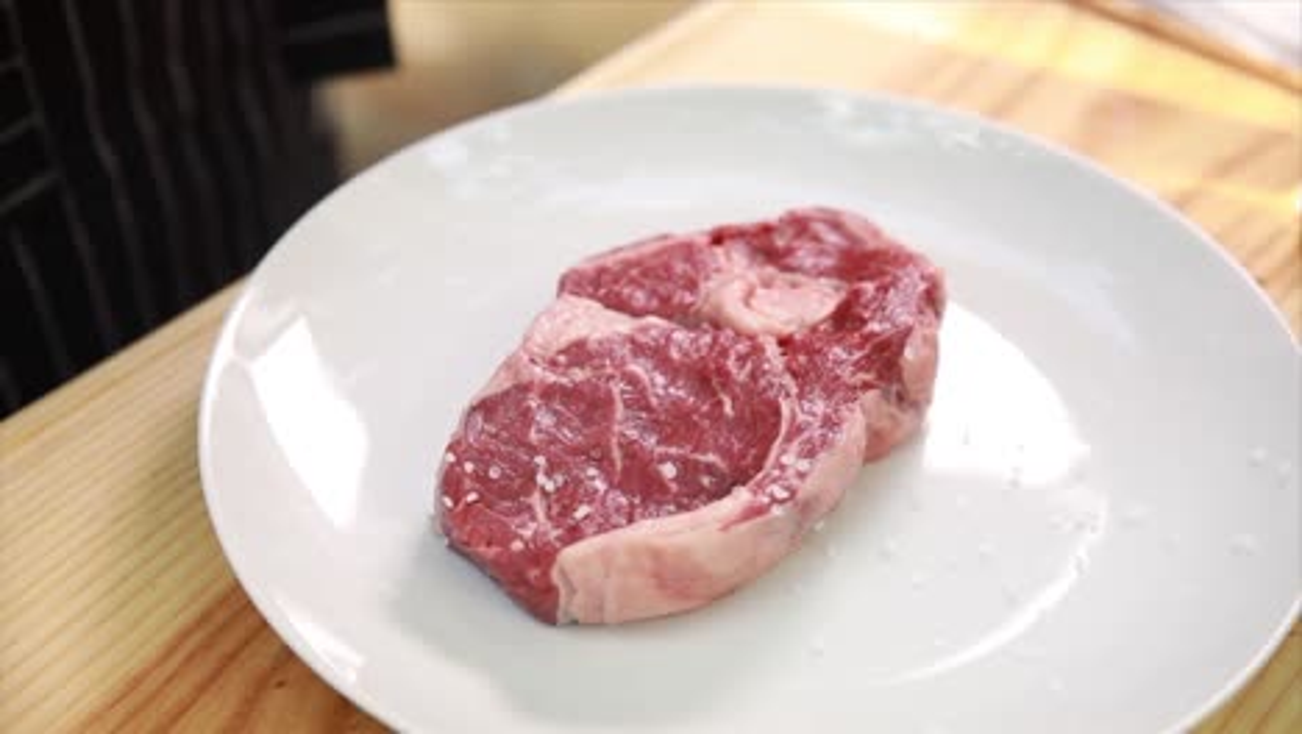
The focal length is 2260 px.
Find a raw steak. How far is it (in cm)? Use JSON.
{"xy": [688, 415], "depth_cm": 56.1}
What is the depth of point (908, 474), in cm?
57.3
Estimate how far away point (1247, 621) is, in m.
0.521
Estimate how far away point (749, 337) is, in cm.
57.8
